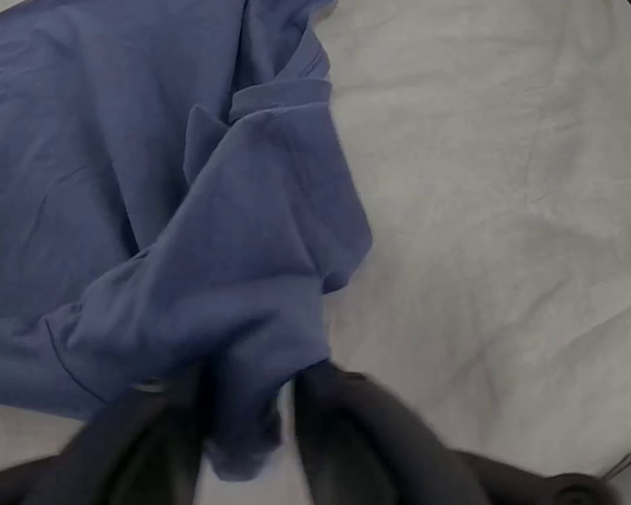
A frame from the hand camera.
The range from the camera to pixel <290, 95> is 16.9 centimeters.
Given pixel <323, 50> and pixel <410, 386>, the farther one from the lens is pixel <323, 50>.
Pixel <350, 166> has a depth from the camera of 18.7 centimeters.
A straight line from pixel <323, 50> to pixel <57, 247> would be 19.8 centimeters long.
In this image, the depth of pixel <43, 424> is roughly 14.2 centimeters.
